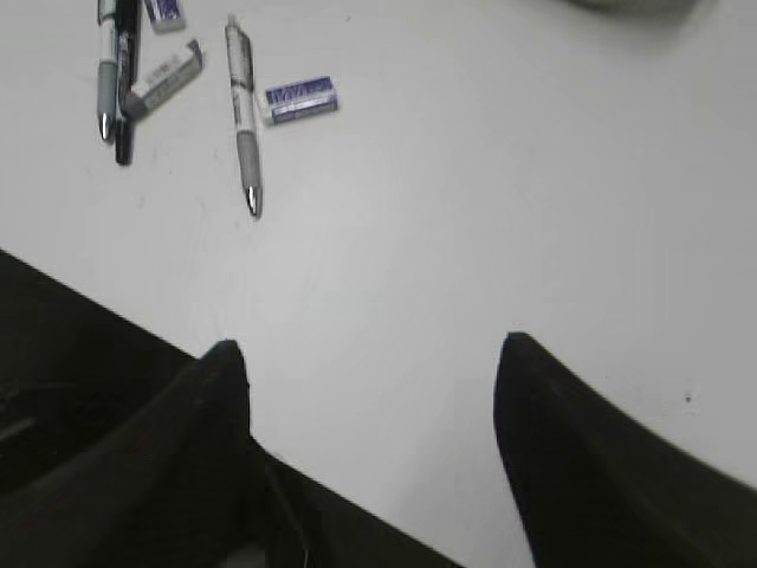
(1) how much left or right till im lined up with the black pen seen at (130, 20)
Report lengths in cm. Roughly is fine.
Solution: Probably 15 cm to the left.
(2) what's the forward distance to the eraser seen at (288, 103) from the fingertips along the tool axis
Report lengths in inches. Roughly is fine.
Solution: 11 in ahead.
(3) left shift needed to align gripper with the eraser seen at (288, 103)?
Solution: Yep.
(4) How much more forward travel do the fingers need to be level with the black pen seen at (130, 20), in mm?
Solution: About 313 mm, forward only.
